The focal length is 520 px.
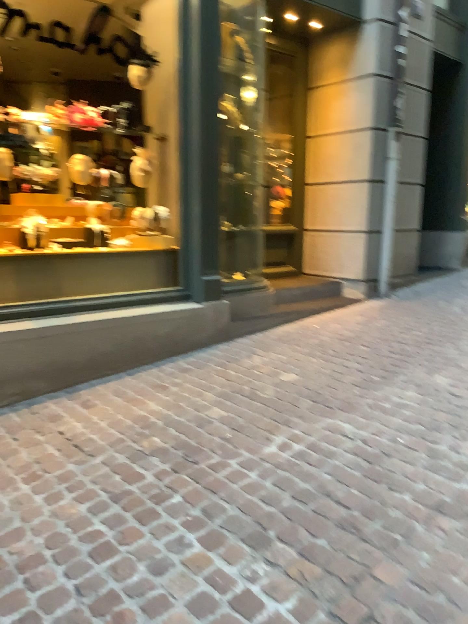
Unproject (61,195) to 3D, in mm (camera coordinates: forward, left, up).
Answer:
(3820, 1264, 809)

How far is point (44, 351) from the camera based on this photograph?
319 centimetres

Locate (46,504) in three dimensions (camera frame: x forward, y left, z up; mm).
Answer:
(2074, 744, -795)

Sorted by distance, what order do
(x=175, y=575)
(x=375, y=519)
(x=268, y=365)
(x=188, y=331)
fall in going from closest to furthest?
(x=175, y=575)
(x=375, y=519)
(x=268, y=365)
(x=188, y=331)

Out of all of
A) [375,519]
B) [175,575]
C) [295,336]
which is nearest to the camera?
[175,575]

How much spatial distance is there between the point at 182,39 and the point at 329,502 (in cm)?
321

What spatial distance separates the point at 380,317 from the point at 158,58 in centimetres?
279

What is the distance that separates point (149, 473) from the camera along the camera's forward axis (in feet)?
7.45

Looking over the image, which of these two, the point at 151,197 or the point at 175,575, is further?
the point at 151,197

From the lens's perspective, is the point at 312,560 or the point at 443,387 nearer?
the point at 312,560

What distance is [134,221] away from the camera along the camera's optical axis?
413 cm

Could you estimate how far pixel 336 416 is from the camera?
2730mm

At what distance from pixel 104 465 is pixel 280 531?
0.89m

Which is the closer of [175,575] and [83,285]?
[175,575]

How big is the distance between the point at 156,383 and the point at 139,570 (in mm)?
1659

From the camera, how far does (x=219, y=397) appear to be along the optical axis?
3.05 m

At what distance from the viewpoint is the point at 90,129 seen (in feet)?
12.3

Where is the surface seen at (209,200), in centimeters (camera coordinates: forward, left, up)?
(384, 17, 78)

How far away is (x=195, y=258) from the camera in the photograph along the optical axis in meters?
3.86

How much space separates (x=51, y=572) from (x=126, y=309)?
6.79ft

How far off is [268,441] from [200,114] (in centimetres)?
239

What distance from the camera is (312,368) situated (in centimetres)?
344

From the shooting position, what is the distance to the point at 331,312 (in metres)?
4.70
